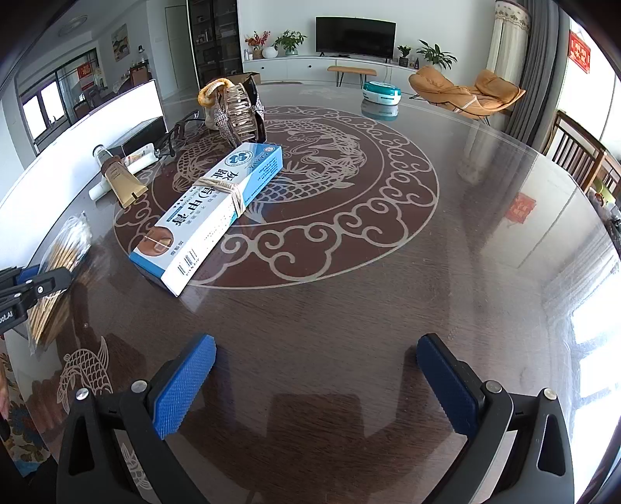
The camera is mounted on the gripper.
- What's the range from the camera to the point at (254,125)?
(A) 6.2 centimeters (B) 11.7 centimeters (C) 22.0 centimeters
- C
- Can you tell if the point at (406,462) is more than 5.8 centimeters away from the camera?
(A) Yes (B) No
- A
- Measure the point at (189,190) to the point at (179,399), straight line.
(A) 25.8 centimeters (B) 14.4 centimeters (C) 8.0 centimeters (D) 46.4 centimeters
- B
